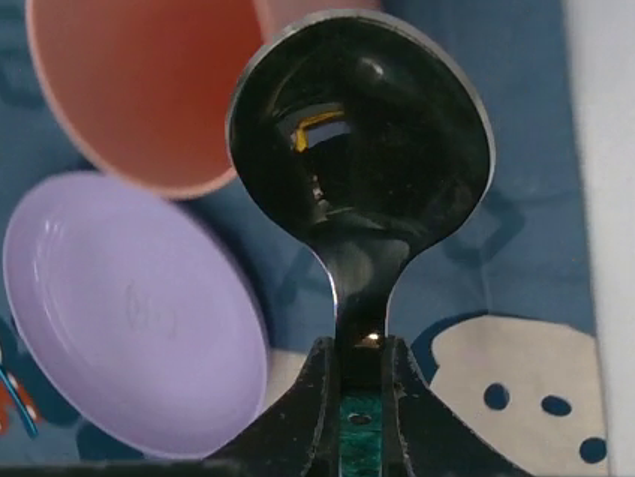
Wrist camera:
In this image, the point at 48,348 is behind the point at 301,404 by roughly 13in.
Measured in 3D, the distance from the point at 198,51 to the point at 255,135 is 5in.
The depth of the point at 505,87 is 10in.
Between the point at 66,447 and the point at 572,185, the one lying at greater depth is the point at 66,447.
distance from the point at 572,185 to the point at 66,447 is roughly 18in
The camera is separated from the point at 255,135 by 5in.
